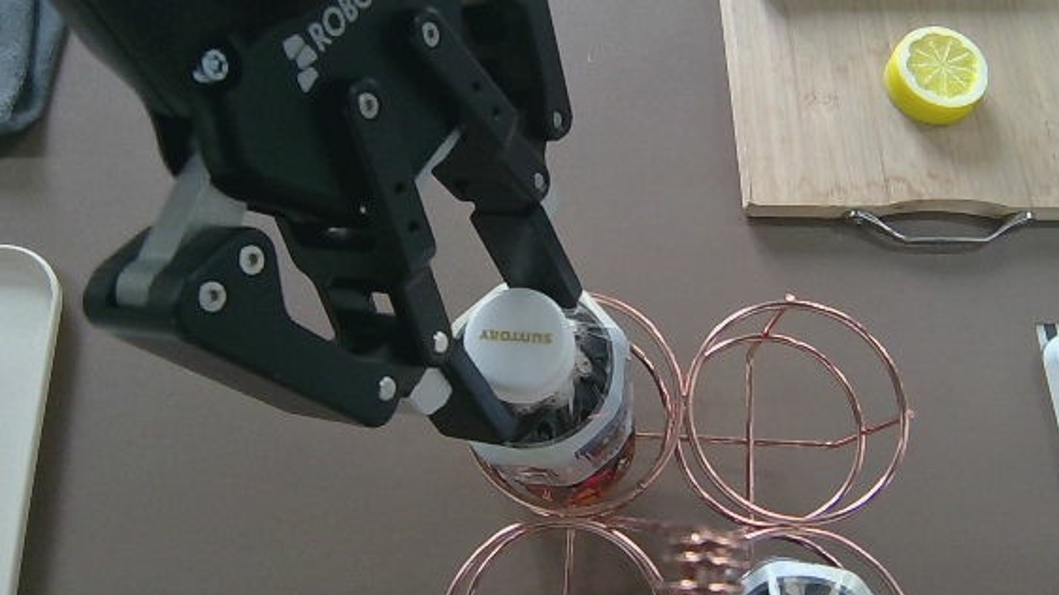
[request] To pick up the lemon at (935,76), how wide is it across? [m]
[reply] 0.061 meters.
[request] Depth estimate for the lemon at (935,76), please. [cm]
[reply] 53.7 centimeters.
